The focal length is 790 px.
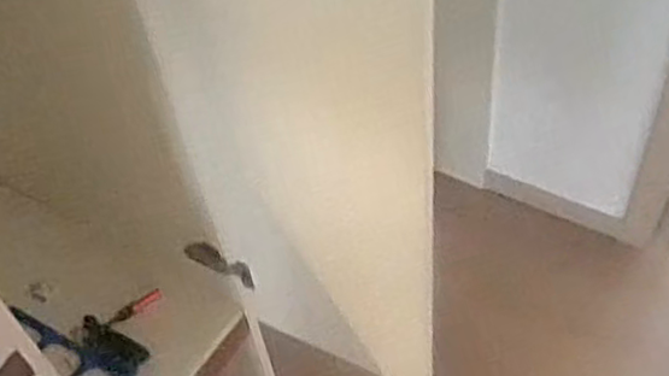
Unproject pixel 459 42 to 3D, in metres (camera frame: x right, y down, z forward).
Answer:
(0.284, -0.324, 1.814)

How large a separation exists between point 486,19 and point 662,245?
643 mm

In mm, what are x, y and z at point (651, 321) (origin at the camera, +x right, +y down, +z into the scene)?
(721, 303, 1758)

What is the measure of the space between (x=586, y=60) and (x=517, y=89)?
178mm

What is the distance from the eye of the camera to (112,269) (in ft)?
4.176

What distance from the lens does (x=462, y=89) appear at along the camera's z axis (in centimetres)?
187.2

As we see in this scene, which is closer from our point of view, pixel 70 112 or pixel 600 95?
pixel 70 112

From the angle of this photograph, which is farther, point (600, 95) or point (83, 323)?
point (600, 95)

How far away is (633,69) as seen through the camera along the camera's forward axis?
1627 millimetres

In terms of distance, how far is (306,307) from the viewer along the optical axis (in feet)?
3.484

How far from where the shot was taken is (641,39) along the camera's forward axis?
1.580 meters

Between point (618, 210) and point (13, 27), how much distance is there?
1319 millimetres

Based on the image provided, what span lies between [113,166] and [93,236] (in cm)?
12.2

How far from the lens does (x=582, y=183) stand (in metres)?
1.834

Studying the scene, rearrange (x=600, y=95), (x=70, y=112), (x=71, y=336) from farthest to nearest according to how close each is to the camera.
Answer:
(x=600, y=95) → (x=70, y=112) → (x=71, y=336)

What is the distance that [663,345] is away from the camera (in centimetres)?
174.9

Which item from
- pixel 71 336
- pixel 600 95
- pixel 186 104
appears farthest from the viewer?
pixel 600 95

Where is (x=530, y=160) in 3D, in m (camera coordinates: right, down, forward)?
(0.467, -0.061, 1.874)

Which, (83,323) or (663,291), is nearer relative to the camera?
(83,323)

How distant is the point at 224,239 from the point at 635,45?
3.220ft

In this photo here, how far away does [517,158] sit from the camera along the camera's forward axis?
1885 millimetres

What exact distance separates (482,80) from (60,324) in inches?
42.76

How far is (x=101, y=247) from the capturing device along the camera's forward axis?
1.298 meters
